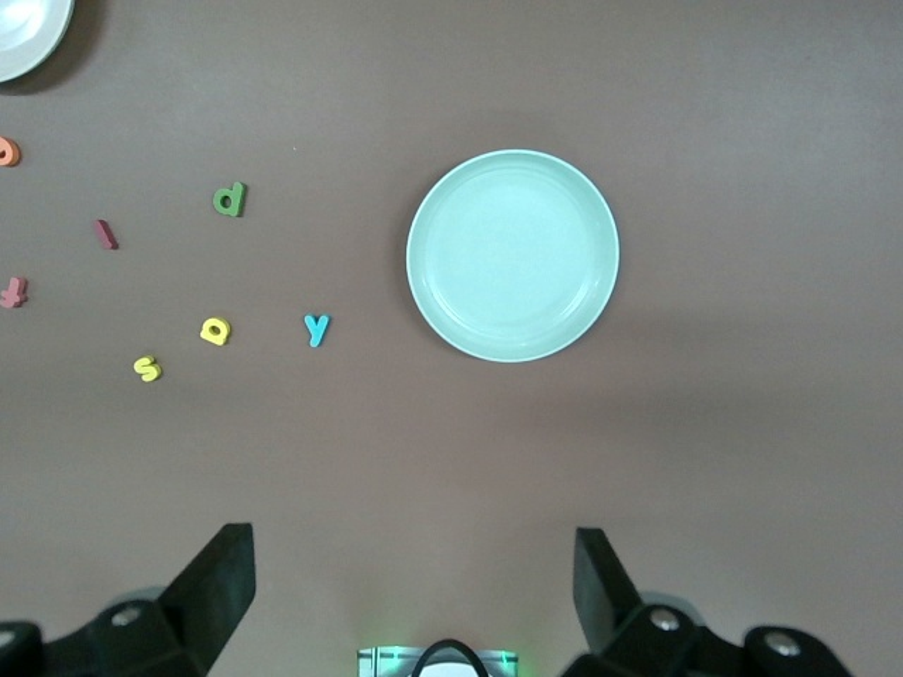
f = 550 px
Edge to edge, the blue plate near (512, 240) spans 19.9cm.
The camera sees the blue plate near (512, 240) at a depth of 52.7cm.
